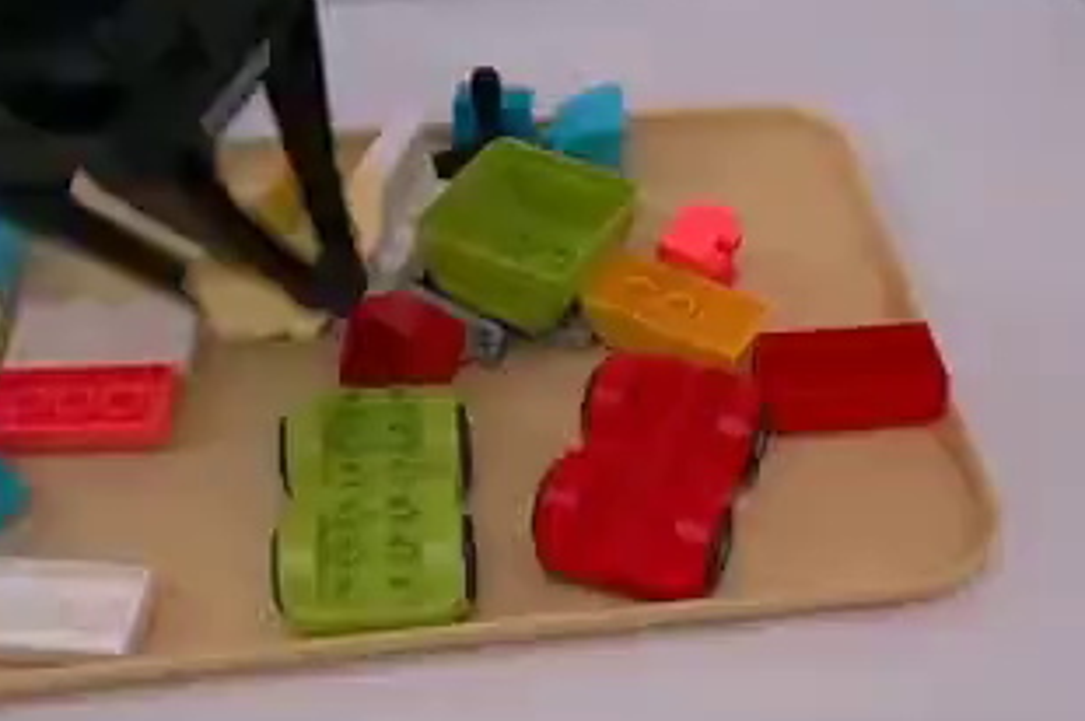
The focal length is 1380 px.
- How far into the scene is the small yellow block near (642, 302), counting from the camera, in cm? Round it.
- Around 50 cm
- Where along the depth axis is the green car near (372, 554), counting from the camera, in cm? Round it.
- Around 42 cm
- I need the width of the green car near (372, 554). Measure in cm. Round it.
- Around 5 cm
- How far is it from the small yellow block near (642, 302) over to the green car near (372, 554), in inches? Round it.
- Around 6 in
